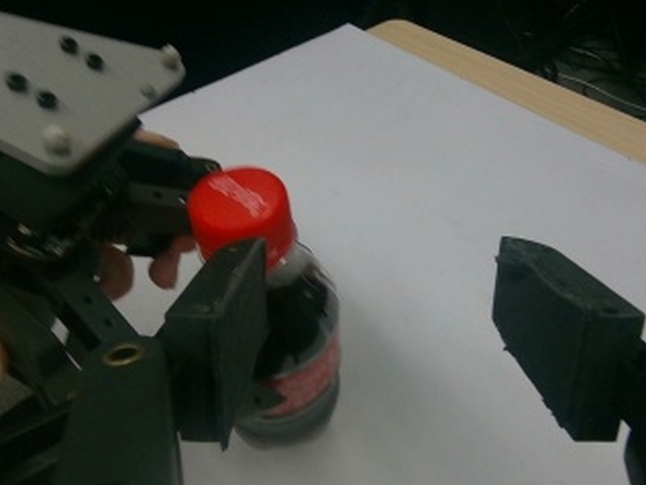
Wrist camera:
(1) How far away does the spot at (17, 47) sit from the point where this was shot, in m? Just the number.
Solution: 0.115
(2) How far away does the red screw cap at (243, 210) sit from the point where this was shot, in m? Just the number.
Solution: 0.131
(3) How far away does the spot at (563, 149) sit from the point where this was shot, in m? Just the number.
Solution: 0.407
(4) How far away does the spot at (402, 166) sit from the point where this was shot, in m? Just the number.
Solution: 0.411
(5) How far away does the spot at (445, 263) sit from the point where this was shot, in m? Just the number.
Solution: 0.336
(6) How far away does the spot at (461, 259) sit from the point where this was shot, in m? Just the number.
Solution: 0.338
